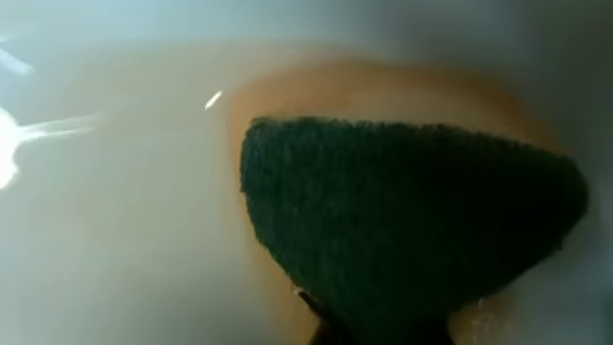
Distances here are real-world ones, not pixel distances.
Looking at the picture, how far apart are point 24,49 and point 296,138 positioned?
0.132 feet

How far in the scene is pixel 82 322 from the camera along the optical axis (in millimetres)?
103

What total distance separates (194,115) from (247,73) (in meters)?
0.010

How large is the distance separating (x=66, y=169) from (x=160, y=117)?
0.052 ft

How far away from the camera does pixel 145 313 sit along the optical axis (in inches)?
4.15

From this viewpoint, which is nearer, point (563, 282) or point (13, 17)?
point (13, 17)

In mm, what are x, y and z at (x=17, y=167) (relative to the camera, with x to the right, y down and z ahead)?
(-41, -1, 92)

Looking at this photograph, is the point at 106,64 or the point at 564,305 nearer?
the point at 106,64

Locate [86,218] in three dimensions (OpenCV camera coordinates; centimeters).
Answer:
(-3.4, 0.7, 9.8)

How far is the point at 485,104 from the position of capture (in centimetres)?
10.4

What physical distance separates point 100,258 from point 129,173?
0.016 m

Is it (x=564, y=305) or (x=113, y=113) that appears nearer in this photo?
(x=113, y=113)

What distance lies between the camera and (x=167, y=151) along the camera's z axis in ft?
0.309

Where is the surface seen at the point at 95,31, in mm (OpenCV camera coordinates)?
(-30, -21, 88)

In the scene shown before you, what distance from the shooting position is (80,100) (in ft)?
0.298

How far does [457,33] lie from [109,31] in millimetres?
56

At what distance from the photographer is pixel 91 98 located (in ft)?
0.299

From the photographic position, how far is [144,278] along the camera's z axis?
103mm

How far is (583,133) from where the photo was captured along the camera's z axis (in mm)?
112

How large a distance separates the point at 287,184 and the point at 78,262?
3.7cm

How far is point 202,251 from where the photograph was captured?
0.102 meters
